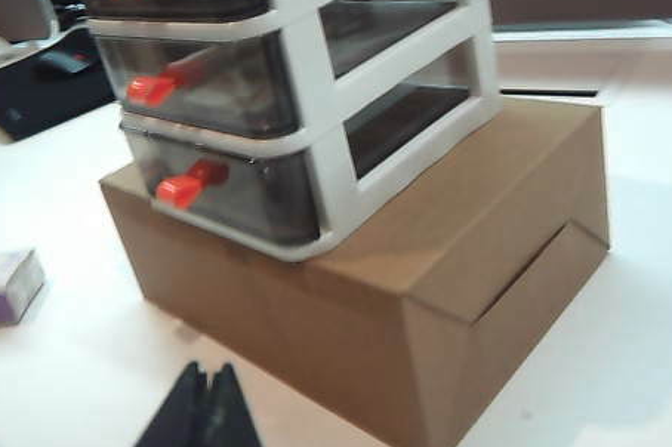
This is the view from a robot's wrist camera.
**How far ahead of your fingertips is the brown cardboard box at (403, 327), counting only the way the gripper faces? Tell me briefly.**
About 0.12 m, forward only.

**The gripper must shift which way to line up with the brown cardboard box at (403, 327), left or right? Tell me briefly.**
Right, no doubt.

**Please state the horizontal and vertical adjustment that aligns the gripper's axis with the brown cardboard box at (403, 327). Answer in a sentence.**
It's 0.06 m right and 0.12 m down.

